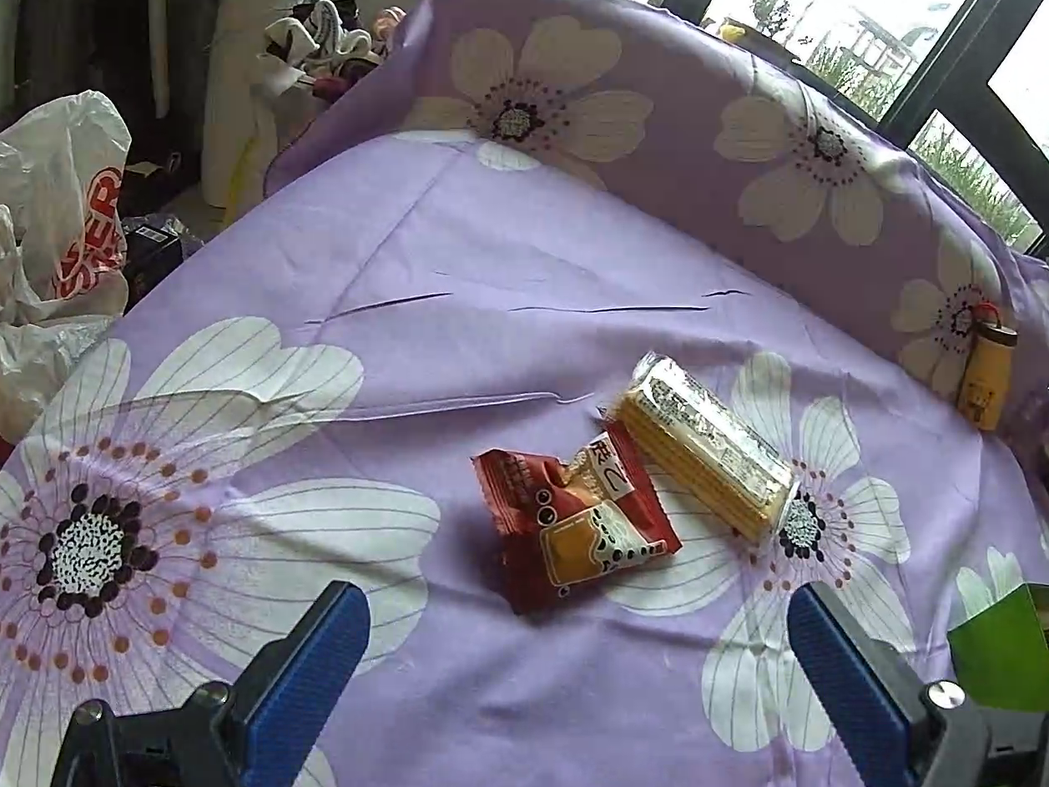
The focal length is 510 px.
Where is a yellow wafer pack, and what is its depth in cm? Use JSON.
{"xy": [705, 446], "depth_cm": 25.0}
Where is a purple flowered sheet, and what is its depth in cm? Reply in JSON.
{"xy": [434, 297], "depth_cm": 24.3}
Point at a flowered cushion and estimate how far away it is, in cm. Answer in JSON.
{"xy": [667, 105], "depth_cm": 42.1}
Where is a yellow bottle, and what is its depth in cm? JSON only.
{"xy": [983, 372], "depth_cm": 52.0}
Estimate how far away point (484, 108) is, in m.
0.43
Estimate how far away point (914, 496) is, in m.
0.35
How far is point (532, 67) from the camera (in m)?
0.40
